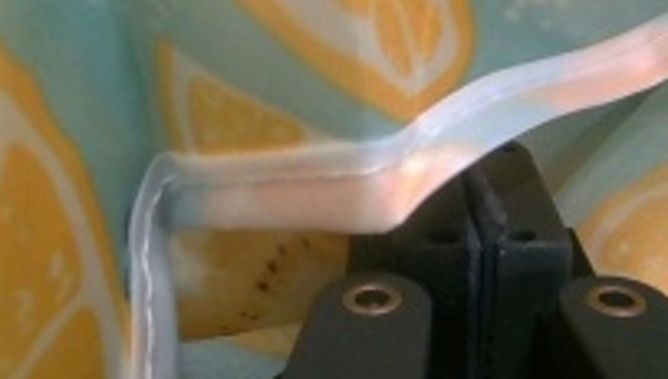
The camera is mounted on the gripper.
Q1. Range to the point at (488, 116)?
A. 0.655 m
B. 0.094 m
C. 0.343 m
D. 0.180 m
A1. B

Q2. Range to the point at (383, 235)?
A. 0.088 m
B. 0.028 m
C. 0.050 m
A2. A

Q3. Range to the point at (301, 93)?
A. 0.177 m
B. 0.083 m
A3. B

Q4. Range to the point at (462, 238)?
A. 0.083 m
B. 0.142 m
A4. A

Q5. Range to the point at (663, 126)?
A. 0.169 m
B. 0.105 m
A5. B

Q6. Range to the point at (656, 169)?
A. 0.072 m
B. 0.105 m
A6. B

